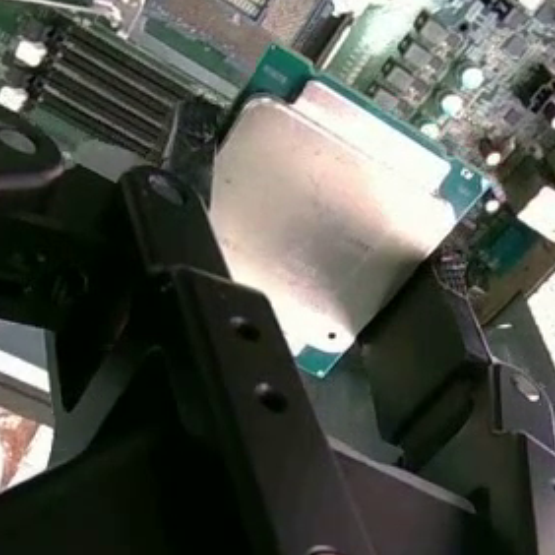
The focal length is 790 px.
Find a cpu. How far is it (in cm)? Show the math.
Location: (345, 211)
Opposite edges: (217, 151), (405, 281)
Apparent size = √((405 − 217)² + (281 − 151)²) = 229 px
Physical size ≈ 4.5 cm
Distance = focal length × physical size ÷ apparent size = 790 × 4.5 ÷ 229 = 15.5 cm
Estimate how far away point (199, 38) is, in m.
0.300
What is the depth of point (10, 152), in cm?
10.4
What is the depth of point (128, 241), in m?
0.106
